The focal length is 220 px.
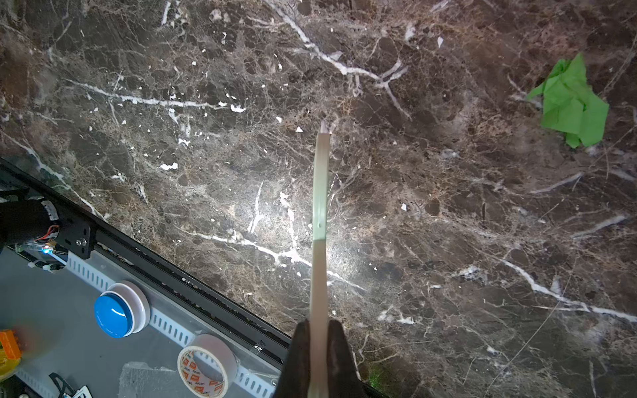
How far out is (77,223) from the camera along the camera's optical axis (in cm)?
38.2

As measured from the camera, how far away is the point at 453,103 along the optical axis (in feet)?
0.741

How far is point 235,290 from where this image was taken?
33.6cm

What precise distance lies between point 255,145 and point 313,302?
23.8 centimetres

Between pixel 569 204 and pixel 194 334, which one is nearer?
pixel 569 204

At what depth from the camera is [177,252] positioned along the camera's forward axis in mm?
350

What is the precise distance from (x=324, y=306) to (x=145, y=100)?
0.376 metres

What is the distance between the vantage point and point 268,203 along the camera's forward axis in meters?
0.296

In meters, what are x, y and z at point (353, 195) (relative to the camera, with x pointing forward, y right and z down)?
(0.267, 0.044, -0.012)

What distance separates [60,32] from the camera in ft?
1.077

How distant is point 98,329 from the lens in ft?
1.405

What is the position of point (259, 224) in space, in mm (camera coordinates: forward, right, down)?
(305, -76, 23)

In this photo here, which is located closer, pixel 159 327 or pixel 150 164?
pixel 150 164

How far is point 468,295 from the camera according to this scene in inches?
10.03

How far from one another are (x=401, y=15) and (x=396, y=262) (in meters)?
0.246

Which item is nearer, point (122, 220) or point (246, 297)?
point (246, 297)

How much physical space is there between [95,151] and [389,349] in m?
0.517
